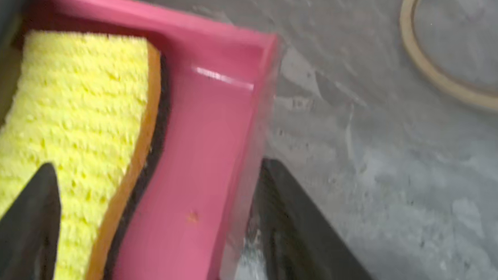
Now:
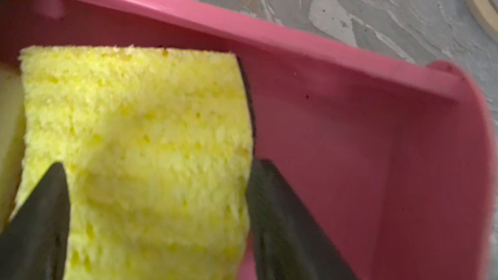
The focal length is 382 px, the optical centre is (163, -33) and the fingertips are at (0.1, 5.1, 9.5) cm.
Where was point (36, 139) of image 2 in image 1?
[23, 85]
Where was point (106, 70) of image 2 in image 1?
[70, 46]
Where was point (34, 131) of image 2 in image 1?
[23, 80]
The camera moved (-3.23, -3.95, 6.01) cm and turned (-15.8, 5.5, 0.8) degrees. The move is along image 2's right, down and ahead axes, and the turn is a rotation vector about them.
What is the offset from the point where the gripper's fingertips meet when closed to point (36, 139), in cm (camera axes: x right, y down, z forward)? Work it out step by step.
In image 1: (23, 85)
Lens distortion: small
With the camera's turn undone = (23, 85) rotated by (15.8, -5.5, -0.8) degrees = (-12, -19)
Disparity in y = -19 - 139 = -158 px
Pixels from centre = -19 - (-33) = 14 px
Depth = (focal length * move down - pixels from centre * move ahead) / disparity = (382 * (-3.95) - 14 * 6.01) / (-158) = (-1508.9 - 84.14) / (-158) = -1593.04 / (-158) = 10.1 cm
Right of the camera ~ -3.3 cm
Down from the camera ~ 4.2 cm
Offset = (right, down, depth) - fingertips = (-3.3, 4.2, 10.1) - (0.1, 5.1, 9.5) = (-3.4, -0.9, 0.6) cm
If I closed now, would that point be between the fingertips? maybe
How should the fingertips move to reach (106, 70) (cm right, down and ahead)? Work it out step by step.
In image 1: (70, 46)
Lens distortion: small
With the camera's turn undone = (70, 46) rotated by (15.8, -5.5, -0.8) degrees = (32, -58)
Disparity in y = -58 - 70 = -128 px
Pixels from centre = -58 - (-33) = -25 px
Depth = (focal length * move down - pixels from centre * move ahead) / disparity = (382 * (-3.95) - (-25) * 6.01) / (-128) = (-1508.9 - (-150.25)) / (-128) = -1358.65 / (-128) = 10.6 cm
Right of the camera ~ -1.6 cm
Down from the camera ~ 2.7 cm
Offset = (right, down, depth) - fingertips = (-1.6, 2.7, 10.6) - (0.1, 5.1, 9.5) = (-1.7, -2.4, 1.1) cm
If I closed now, would that point be between the fingertips? no
